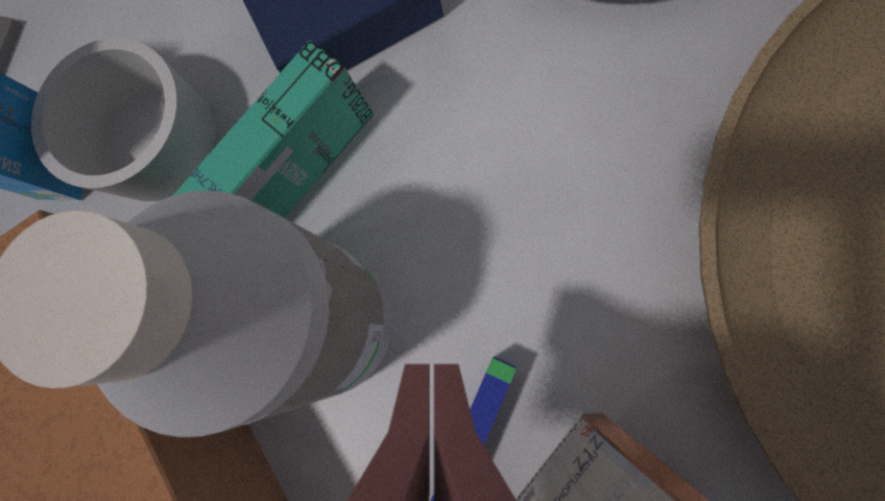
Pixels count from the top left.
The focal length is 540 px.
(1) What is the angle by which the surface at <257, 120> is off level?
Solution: 0°
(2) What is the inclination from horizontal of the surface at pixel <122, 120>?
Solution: 0°
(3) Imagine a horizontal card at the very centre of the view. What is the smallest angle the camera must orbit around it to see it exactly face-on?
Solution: 12°
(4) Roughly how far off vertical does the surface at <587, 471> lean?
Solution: 30°
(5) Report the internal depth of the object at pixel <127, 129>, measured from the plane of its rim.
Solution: 30 millimeters
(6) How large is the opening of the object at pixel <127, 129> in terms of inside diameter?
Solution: 50 millimeters
